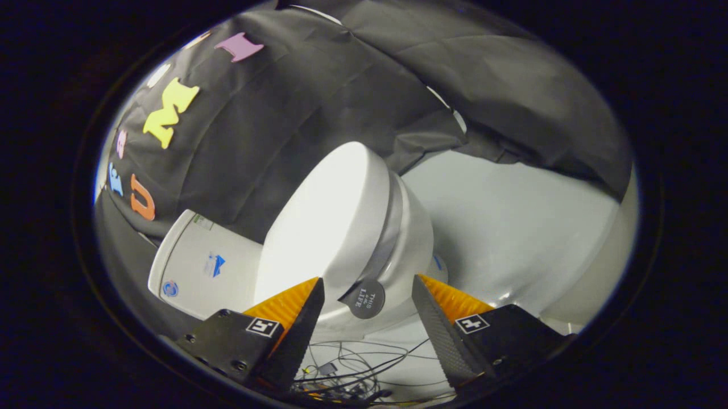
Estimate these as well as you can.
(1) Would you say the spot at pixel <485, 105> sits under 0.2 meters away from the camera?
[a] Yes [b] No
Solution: b
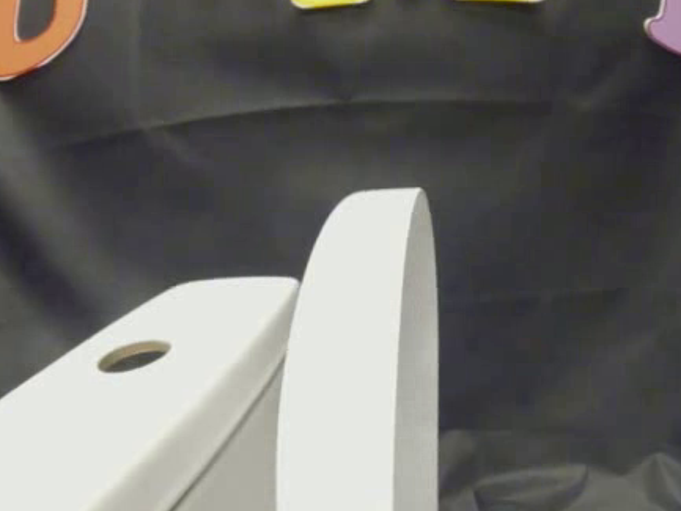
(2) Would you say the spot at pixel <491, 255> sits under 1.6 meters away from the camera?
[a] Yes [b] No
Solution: a
